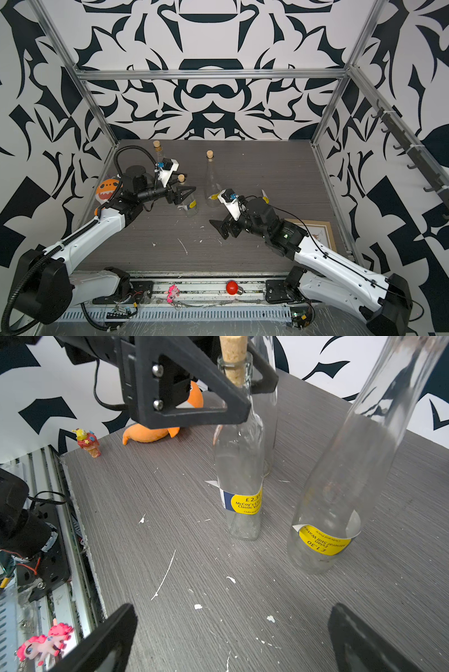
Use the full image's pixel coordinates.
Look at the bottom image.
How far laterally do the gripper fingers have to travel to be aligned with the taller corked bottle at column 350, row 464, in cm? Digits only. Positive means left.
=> -9
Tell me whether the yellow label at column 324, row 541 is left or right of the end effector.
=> right
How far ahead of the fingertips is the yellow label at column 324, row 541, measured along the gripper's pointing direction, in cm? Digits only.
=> 12
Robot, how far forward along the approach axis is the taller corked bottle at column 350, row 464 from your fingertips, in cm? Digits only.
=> 10
